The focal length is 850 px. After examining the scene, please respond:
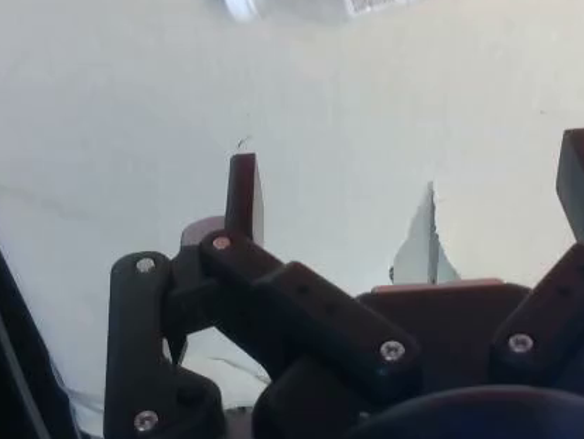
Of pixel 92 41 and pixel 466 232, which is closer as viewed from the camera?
pixel 92 41

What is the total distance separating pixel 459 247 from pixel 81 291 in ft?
1.136

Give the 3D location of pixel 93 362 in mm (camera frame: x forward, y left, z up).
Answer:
(872, 202, -145)

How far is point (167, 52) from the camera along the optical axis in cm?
61.6

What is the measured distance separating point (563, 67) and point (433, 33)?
0.323 feet

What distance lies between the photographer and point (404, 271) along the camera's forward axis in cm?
76.5

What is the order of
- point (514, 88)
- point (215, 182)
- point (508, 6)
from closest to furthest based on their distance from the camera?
point (508, 6)
point (514, 88)
point (215, 182)

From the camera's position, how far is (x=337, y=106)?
2.113 feet

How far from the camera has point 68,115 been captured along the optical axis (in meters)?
0.654

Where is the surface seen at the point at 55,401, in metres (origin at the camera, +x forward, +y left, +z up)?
(1.089, 0.301, -0.232)

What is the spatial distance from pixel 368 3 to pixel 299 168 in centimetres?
19.3

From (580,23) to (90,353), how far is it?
0.549 meters

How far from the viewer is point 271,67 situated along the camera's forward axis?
0.621 metres

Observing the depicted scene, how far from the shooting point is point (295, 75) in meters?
0.625

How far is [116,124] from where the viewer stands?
0.660 metres

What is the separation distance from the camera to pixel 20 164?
689 mm

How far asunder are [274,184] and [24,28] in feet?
0.713

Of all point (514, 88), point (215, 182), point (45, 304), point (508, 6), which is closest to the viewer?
point (508, 6)

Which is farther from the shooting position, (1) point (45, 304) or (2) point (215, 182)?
(1) point (45, 304)

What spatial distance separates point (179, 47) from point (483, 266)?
0.325 metres

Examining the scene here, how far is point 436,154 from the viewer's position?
0.673 metres

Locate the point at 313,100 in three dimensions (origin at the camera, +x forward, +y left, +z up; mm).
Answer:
(640, -16, 87)

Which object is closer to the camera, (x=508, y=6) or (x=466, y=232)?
(x=508, y=6)
